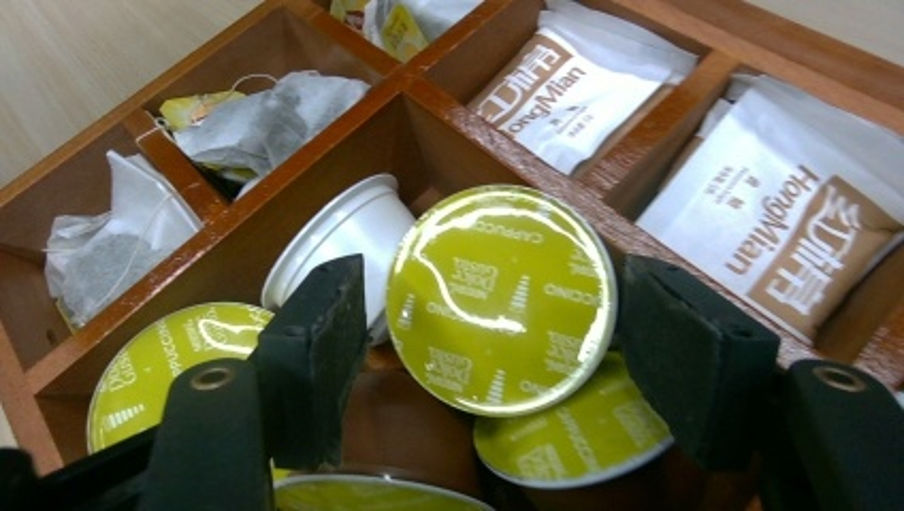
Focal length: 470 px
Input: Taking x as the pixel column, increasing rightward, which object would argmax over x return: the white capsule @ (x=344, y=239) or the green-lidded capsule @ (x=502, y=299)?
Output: The green-lidded capsule.
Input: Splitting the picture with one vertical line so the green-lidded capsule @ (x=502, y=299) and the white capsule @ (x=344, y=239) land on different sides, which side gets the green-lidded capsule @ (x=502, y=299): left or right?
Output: Right.
